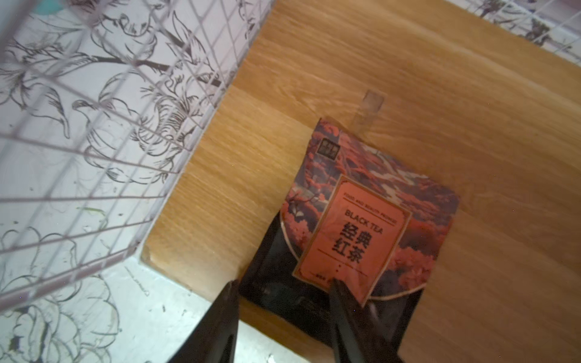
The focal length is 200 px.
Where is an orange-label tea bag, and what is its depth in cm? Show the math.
Position in the image: (360, 230)
Edge pixels: (335, 277), (377, 194)
Size in the image = √((377 − 335)² + (277 − 194)²) = 93 px
Actual size ≈ 4.2 cm
Depth = focal length × actual size ÷ size in the image = 200 × 4.2 ÷ 93 = 9.0 cm
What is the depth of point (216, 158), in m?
0.102
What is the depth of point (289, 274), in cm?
9.5
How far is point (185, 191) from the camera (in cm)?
10.1
